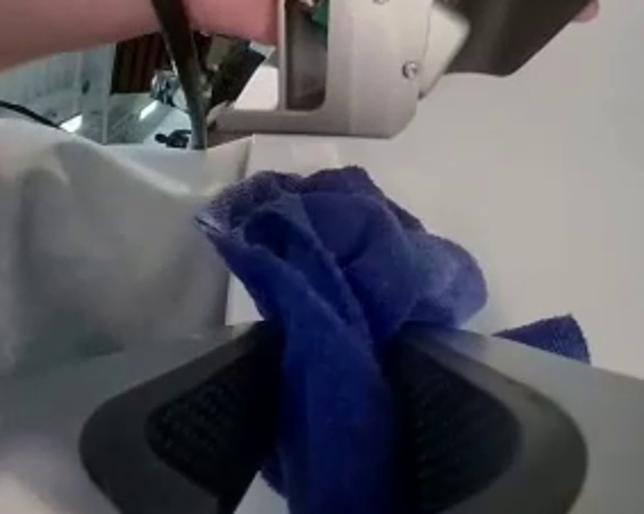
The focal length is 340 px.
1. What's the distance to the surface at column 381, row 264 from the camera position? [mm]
About 78 millimeters
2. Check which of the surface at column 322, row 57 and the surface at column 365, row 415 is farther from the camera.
The surface at column 322, row 57
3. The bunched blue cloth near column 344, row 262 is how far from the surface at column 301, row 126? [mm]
About 58 millimeters
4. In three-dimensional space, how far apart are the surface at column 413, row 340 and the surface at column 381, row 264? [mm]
About 18 millimeters
